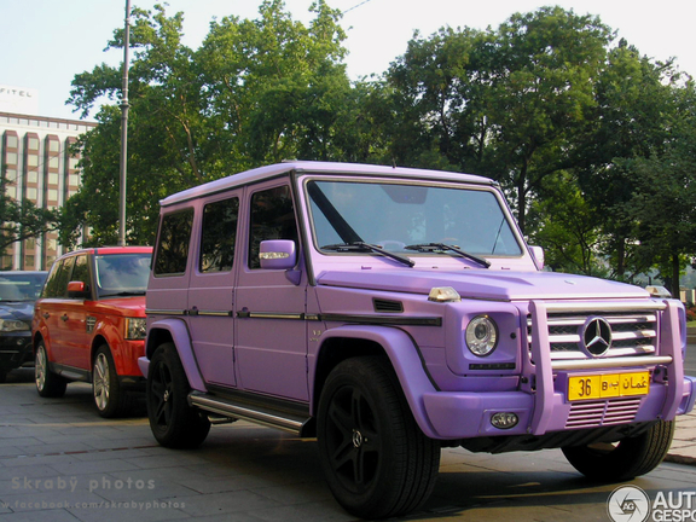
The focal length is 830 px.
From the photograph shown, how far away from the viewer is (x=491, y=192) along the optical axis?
653 centimetres

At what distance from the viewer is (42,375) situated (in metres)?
11.4

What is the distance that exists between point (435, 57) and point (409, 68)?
3.71 feet

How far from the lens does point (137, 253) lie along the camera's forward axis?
10299 mm

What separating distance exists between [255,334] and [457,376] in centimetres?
210

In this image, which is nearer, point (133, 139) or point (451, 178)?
point (451, 178)

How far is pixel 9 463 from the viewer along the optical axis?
21.7ft

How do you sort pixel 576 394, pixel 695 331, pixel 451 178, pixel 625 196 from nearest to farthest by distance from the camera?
pixel 576 394 < pixel 451 178 < pixel 695 331 < pixel 625 196

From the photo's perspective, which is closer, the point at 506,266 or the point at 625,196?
the point at 506,266

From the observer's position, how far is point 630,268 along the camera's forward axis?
53.9 m

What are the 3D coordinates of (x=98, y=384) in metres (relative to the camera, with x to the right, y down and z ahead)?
(-2.86, 1.42, 9.45)

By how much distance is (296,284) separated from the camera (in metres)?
5.49

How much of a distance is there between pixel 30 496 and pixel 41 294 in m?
6.90

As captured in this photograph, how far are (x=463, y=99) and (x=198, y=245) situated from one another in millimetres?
25992

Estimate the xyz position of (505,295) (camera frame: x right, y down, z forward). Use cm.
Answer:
(84, 18, 441)

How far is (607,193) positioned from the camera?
32526 mm

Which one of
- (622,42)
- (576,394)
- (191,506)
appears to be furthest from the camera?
(622,42)

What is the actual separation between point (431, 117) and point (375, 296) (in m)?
28.3

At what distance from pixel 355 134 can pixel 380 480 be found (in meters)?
29.9

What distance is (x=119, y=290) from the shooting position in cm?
982

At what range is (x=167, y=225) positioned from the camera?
7.92m

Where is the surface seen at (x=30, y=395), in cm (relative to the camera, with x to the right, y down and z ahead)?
(-455, 193, 1180)
